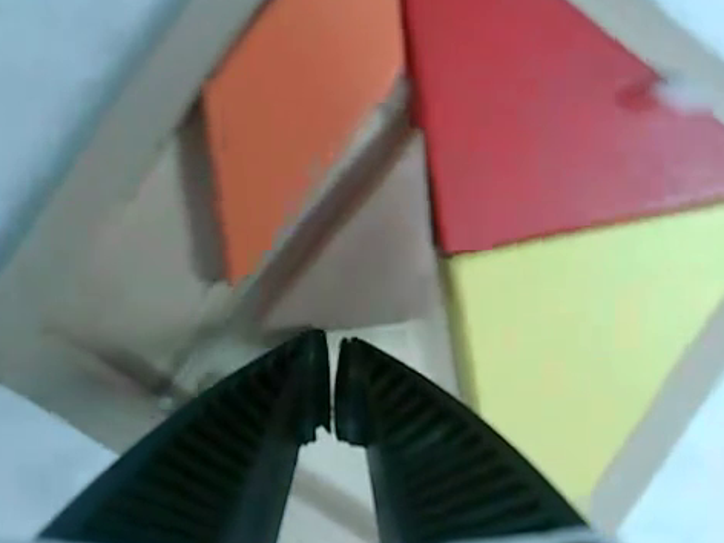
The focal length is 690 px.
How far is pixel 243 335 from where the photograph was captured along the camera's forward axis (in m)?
0.123

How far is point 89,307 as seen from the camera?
4.70 inches

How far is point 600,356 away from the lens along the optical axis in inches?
4.99

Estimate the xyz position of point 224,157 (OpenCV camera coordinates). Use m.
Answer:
(-0.022, -0.019, 0.113)

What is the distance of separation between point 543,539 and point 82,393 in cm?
7.8

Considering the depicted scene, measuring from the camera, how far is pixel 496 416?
4.95 inches

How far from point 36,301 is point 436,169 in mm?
70

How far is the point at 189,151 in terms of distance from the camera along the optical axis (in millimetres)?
117

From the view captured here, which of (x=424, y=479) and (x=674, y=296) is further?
(x=674, y=296)

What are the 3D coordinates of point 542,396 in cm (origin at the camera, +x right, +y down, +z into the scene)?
(3.3, 2.3, 12.6)

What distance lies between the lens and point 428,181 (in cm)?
11.9

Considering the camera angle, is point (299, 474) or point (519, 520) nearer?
point (519, 520)

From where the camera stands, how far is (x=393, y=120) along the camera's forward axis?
0.391ft

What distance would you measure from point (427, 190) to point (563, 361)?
0.131 ft

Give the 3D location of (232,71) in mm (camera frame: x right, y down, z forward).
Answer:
(-21, -32, 111)

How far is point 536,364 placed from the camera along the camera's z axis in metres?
0.125

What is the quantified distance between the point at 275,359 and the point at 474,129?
0.168 ft

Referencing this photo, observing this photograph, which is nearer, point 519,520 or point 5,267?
point 519,520

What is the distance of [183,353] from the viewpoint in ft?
0.400

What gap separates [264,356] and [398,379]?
0.88 inches

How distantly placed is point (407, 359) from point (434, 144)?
39 mm
